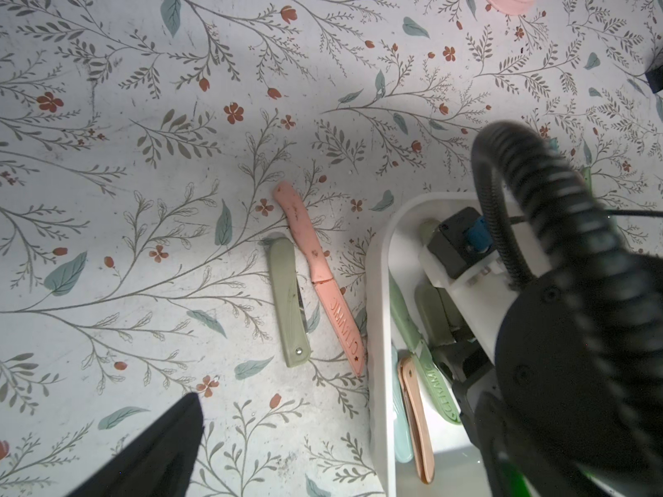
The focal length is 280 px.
distance camera to the point at (x=283, y=353) - 23.6cm
less depth (the point at (x=441, y=166) vs the point at (x=257, y=424)) - the point at (x=257, y=424)
depth at the point at (x=46, y=204) - 20.4cm
the point at (x=257, y=424)–the point at (x=310, y=240) distance - 14.6cm
estimated 3D distance, the point at (x=283, y=353) to the point at (x=80, y=273) - 16.0cm
the point at (x=214, y=251) depth from viewpoint - 22.9cm
